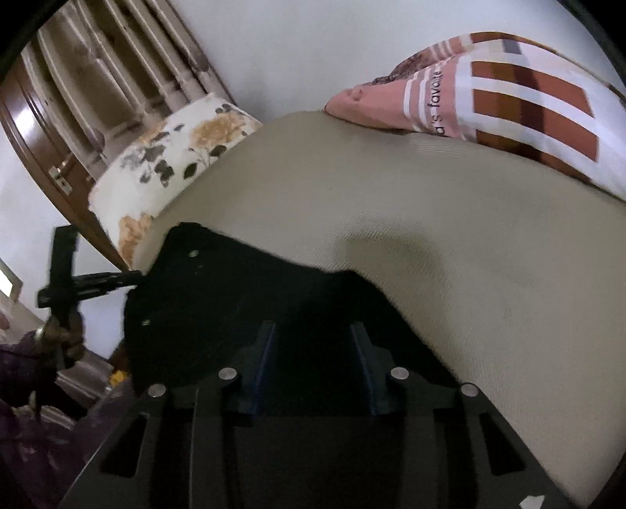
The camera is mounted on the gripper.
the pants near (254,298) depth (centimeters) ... 20.5
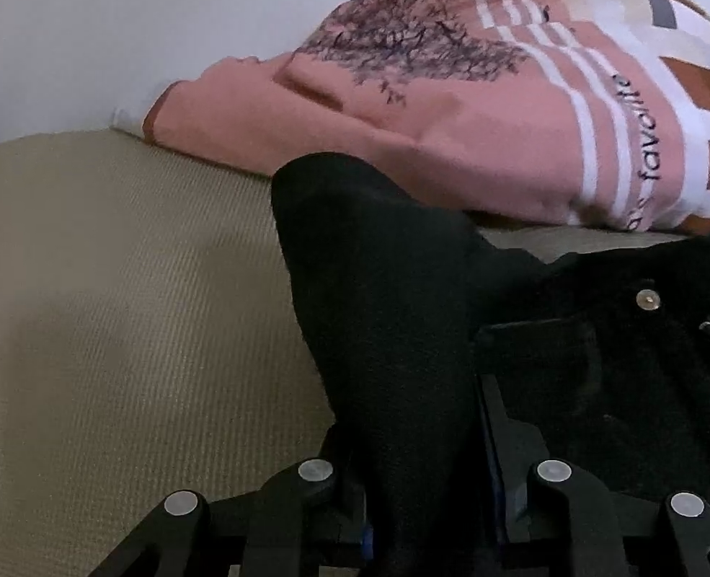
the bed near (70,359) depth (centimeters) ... 18.2
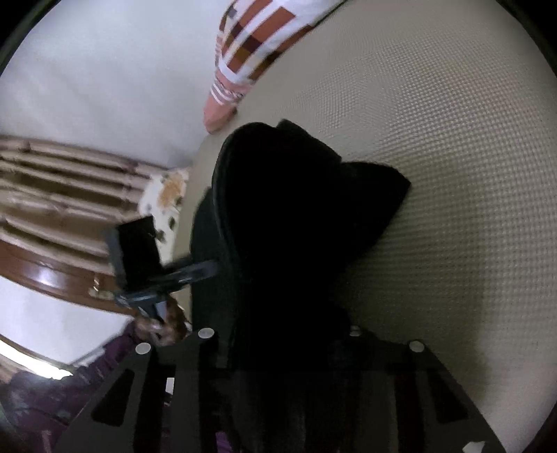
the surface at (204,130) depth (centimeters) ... 84.3
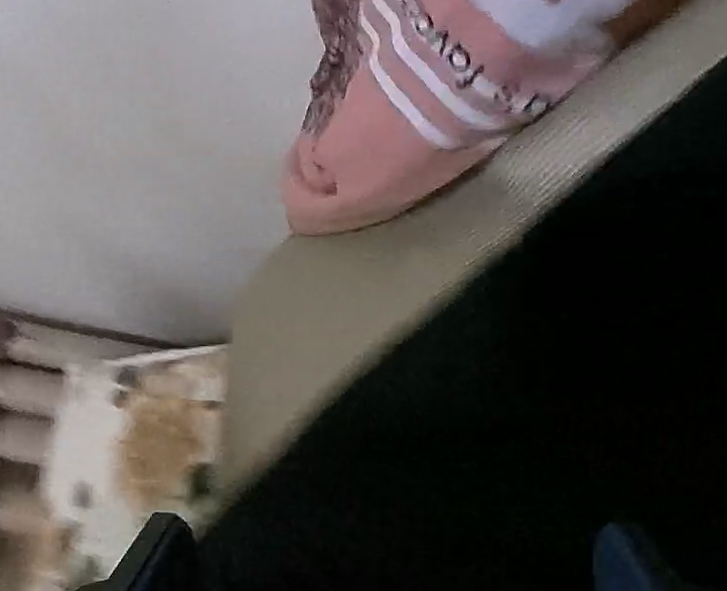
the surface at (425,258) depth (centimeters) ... 47.1
